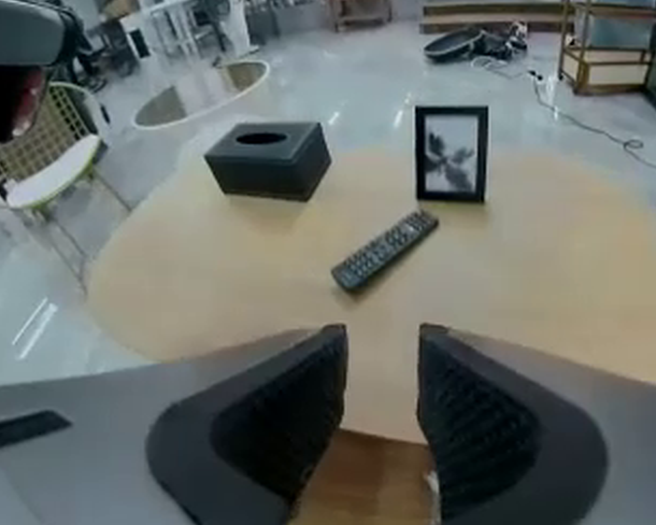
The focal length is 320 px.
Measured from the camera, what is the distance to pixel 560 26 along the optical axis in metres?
1.84

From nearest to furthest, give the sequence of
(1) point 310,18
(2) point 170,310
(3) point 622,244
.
1. (3) point 622,244
2. (2) point 170,310
3. (1) point 310,18

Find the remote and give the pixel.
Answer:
(386, 248)

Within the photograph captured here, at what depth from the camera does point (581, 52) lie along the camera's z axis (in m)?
1.11

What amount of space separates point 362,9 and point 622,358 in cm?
377.7

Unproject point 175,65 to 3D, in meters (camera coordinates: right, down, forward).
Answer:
(-2.172, -2.481, 3.696)

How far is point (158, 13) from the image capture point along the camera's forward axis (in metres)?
3.42

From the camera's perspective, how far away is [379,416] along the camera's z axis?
0.35 m

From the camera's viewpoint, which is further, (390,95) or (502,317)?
(390,95)

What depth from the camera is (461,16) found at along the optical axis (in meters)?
2.24

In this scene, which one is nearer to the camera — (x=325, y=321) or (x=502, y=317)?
(x=502, y=317)

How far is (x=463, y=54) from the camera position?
5.958 feet

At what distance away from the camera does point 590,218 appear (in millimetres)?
396

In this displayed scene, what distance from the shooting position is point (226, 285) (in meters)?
0.52

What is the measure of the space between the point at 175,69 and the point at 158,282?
4159 millimetres

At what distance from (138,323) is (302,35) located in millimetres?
3762

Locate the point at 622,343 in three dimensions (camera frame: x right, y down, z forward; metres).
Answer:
(0.329, 0.118, 0.293)

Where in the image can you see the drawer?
(362,513)

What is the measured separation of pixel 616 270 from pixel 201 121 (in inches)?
47.89
